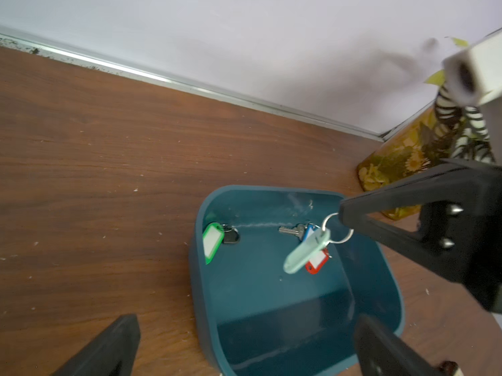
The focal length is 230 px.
If you rotated the image a full 360 degrees, which side of the green key tag located at <213, 234> would the red tag located at <318, 264> be on, left or right?
=> right
Sweeping your gaze from the left side of the picture, which of the green key tag located at <213, 234> or the red tag located at <318, 264> would you notice earlier?
=> the green key tag
